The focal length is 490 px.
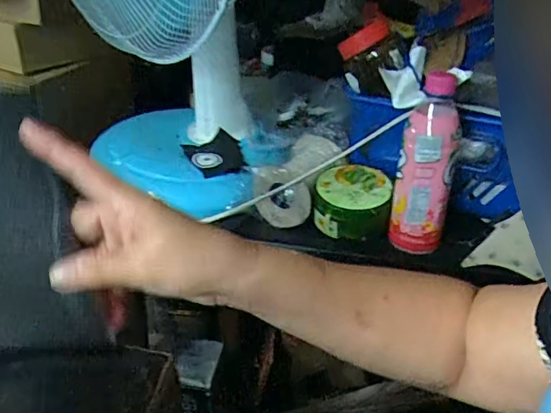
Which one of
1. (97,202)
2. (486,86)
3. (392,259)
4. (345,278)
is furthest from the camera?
(392,259)

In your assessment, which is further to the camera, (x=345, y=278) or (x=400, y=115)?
(x=400, y=115)

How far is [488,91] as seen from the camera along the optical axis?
562mm

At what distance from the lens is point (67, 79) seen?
2.654 feet

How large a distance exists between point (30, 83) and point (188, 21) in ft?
1.441

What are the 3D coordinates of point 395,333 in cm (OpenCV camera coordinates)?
(8.5, 9.0, 34.9)

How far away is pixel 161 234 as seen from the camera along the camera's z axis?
29.4 cm

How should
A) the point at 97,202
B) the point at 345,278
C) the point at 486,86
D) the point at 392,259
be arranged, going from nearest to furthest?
1. the point at 97,202
2. the point at 345,278
3. the point at 486,86
4. the point at 392,259

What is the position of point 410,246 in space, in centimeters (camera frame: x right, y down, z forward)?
(16.1, 4.8, 58.9)

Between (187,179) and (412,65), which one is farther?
(187,179)

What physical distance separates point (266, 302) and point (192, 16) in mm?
313

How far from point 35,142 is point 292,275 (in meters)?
0.178

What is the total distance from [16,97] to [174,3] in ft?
1.558

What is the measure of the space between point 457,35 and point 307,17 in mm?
1001

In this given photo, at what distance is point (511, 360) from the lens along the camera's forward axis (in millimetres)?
313

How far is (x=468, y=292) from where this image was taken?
37.7 cm

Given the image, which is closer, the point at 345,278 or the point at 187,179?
the point at 345,278

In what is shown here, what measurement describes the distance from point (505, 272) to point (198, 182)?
38.7cm

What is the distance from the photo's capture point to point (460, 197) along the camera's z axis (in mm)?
628

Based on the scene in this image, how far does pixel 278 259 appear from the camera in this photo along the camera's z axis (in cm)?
32.4

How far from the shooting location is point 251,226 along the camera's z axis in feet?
2.111

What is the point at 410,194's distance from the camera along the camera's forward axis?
0.562 meters

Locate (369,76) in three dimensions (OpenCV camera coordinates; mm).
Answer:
(118, -163, 619)
